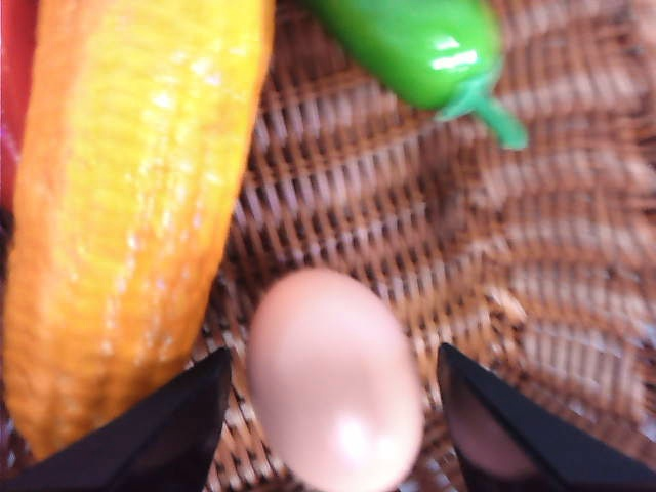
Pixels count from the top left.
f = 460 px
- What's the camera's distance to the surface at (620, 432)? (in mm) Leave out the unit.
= 138
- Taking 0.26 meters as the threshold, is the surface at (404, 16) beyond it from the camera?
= no
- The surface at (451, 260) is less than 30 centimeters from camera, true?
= yes
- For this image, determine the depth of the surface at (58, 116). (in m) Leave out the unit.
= 0.090
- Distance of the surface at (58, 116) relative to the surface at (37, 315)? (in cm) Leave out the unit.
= 3.9
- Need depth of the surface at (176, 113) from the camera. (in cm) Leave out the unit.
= 9.2
